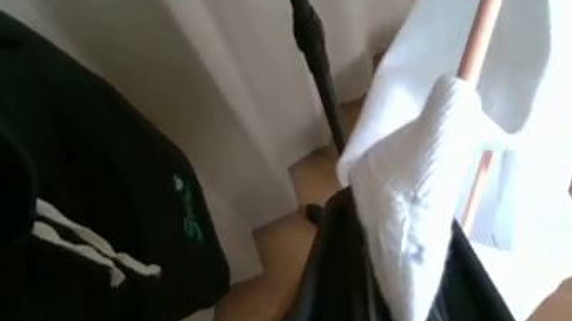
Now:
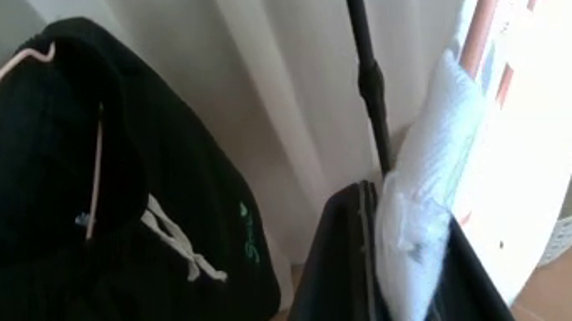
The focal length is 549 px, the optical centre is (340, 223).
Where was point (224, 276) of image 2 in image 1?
[158, 270]
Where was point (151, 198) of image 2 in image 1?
[42, 203]
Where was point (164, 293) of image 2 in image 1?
[75, 316]
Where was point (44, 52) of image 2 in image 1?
out of view
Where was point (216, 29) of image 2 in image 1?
out of view
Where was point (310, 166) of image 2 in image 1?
[253, 120]
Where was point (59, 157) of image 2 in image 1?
out of view
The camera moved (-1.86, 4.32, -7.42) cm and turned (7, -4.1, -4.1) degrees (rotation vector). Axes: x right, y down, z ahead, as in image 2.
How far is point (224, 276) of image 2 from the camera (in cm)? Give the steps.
Match in image 1: (158, 270)
Lens distortion: small
Corrected for the turn = (158, 270) rotated by (-7, 4.1, 4.1) degrees = (193, 325)
Parallax in y = 325 − 276 = 49 px
Pixels from centre = 325 − 223 = 102 px
Depth = (focal length × move down − pixels from centre × move ahead) ÷ parallax = (549 × 4.32 − 102 × (-7.42)) ÷ 49 = (2371.68 − (-756.84)) ÷ 49 = 3128.52 ÷ 49 = 63.8 cm
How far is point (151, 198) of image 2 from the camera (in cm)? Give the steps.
Match in image 1: (42, 203)
Lens distortion: small
Corrected for the turn = (42, 203) rotated by (-7, 4.1, 4.1) degrees = (91, 250)
Parallax in x = 91 − 151 = -60 px
Pixels from centre = 91 − 340 = -249 px
Depth = (focal length × move right − pixels from centre × move ahead) ÷ parallax = (549 × (-1.86) − (-249) × (-7.42)) ÷ (-60) = (-1021.14 − 1847.58) ÷ (-60) = -2868.72 ÷ (-60) = 47.8 cm
